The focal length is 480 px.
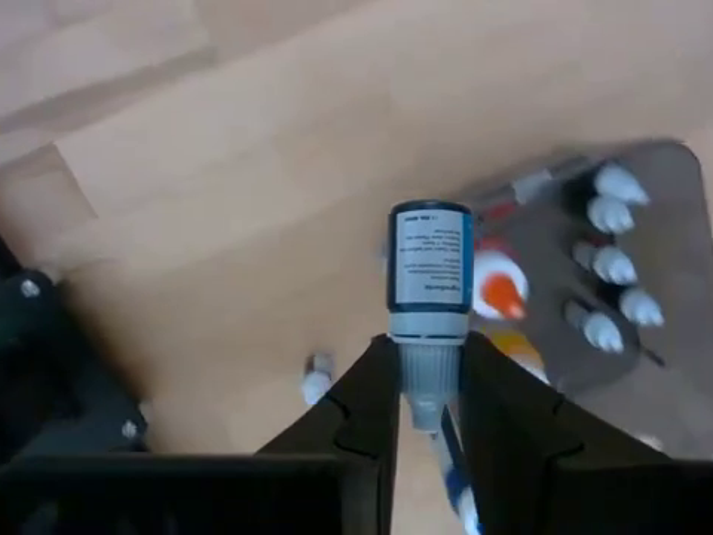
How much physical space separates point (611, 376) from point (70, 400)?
14.54 inches

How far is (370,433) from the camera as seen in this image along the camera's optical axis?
2.43 inches

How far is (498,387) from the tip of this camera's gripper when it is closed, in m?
0.04

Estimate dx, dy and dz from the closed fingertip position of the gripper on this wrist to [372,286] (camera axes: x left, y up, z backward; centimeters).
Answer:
(0.3, 0.8, -20.8)

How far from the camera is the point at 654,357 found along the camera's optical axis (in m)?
0.35

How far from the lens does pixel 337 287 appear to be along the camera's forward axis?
31.5 cm

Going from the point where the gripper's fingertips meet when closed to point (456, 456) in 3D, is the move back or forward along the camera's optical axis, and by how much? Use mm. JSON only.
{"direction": "back", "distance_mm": 26}

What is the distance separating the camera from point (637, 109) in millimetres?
290

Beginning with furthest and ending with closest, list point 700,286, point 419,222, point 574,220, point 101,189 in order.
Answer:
point 700,286
point 574,220
point 101,189
point 419,222

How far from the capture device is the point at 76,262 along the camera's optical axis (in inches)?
11.74

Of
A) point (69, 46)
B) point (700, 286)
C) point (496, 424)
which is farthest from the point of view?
point (700, 286)

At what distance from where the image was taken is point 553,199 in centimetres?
30.3

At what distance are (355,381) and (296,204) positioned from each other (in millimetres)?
228

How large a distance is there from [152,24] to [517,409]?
0.905ft

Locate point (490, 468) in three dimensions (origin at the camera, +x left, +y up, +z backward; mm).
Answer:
(-19, -29, -68)

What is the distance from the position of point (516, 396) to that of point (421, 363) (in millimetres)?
29

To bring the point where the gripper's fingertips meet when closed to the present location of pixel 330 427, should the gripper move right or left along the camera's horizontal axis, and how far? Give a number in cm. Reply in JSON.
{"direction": "left", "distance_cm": 1.7}

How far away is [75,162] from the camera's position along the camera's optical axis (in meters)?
0.28

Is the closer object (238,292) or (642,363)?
(238,292)

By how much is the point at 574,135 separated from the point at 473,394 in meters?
0.27

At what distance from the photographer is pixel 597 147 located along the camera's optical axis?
29.7 centimetres

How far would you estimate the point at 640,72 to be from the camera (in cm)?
28.3

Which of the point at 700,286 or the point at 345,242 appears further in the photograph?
the point at 700,286

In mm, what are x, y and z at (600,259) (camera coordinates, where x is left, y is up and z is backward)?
(-146, 5, -282)

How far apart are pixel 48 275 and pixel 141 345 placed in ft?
0.23

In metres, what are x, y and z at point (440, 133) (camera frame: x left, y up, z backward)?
(-0.050, 0.080, -0.287)
